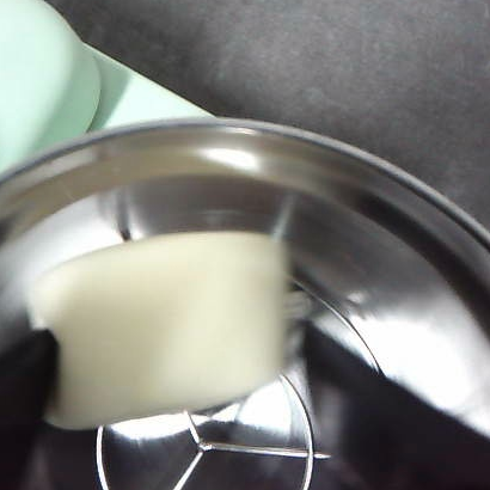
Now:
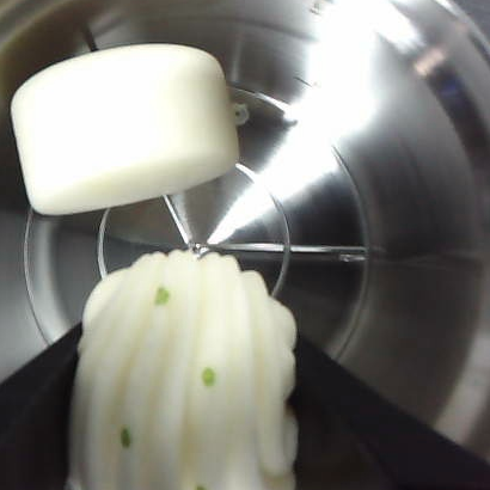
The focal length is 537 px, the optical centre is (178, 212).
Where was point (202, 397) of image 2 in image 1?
out of view
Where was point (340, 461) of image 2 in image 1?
on the gripper
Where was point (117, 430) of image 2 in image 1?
out of view
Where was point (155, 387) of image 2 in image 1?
out of view
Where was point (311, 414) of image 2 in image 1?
on the gripper
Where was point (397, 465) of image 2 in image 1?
on the gripper
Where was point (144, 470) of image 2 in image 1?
out of view
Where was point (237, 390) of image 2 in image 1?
out of view
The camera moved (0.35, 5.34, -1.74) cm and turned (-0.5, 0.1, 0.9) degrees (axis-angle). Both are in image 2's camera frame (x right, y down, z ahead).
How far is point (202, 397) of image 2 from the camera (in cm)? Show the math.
Match in image 1: out of view, so can't triangulate
Estimated depth ≈ 9.1 cm
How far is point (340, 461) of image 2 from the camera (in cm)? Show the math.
Match in image 1: it moves with the camera, so can't triangulate
Estimated depth ≈ 8.2 cm
